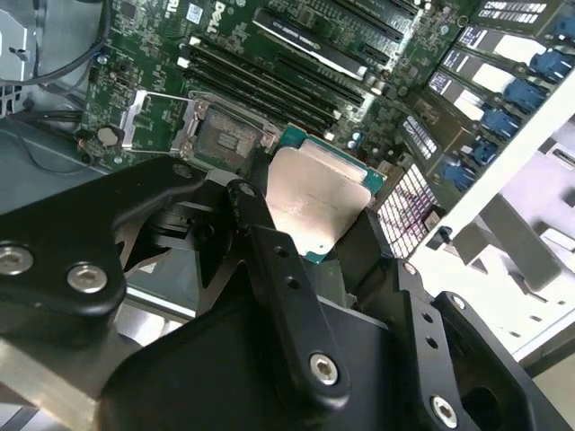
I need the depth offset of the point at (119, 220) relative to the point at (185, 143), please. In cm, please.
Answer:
-28.9 centimeters
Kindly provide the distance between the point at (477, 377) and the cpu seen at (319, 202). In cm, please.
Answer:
8.0 centimeters
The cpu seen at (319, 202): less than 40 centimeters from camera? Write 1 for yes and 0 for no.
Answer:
1
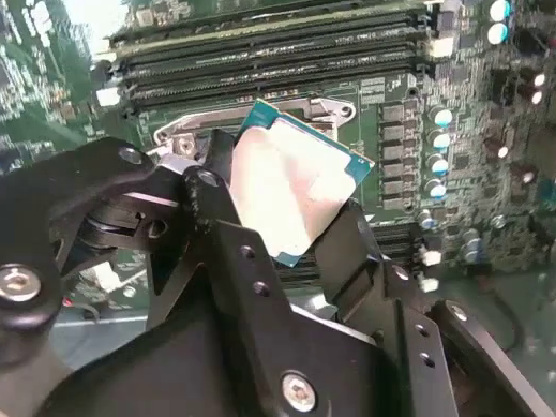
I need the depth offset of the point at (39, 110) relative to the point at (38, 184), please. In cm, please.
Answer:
13.3 centimeters
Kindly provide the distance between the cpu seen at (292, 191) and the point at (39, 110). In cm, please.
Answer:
15.2 centimeters
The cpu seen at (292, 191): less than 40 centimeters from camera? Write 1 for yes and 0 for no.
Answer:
1
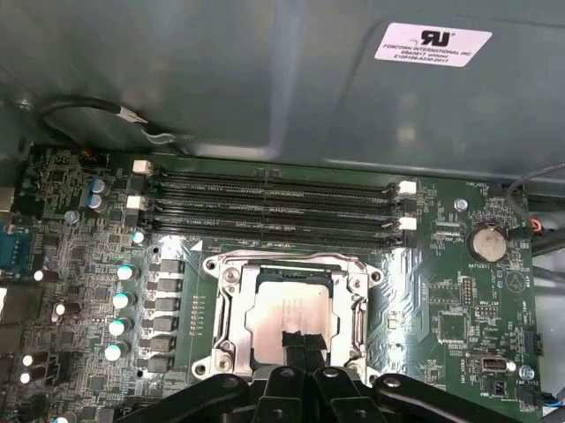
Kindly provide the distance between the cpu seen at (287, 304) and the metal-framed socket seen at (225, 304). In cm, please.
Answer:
3.4 centimeters
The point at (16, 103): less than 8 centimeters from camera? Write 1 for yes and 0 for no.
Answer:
0
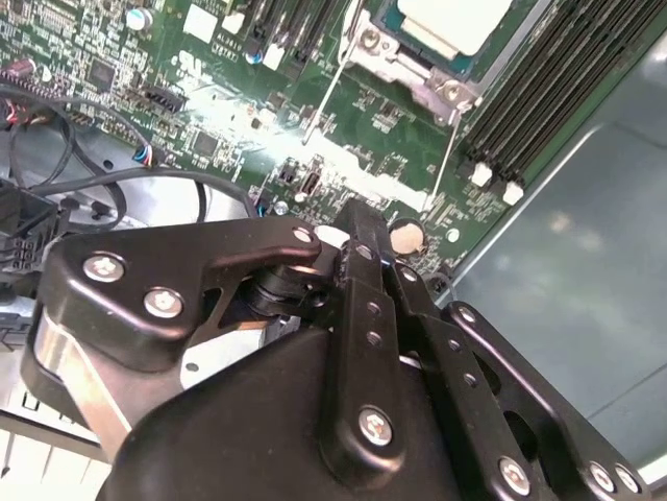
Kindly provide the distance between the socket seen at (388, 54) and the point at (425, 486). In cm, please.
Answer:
17.9 centimeters
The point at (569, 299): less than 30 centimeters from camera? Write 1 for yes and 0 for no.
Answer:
1
